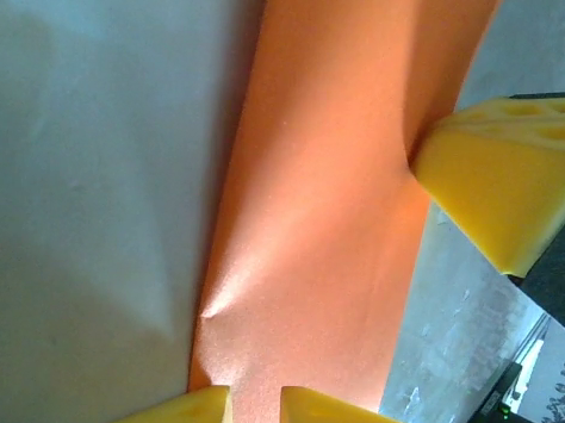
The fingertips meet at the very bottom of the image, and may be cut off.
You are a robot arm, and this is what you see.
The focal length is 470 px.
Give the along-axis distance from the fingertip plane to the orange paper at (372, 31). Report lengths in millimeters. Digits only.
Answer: 31
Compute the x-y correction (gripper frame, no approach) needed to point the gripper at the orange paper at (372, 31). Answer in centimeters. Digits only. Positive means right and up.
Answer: [2, 7]
